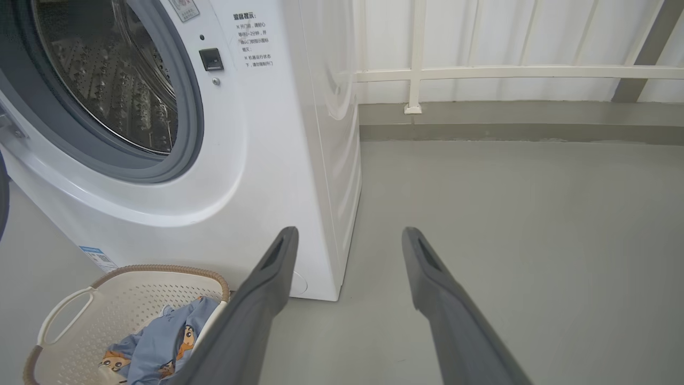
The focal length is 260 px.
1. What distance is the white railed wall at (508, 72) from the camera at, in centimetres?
92.3 cm, roughly.
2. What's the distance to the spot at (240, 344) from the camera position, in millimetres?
That's 61 mm.
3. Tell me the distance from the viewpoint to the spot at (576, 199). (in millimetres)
Estimated at 690 mm.
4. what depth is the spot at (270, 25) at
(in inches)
Estimated at 9.2 in.
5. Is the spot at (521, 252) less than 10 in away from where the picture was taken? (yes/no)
no
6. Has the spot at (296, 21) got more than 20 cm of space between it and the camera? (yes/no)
yes
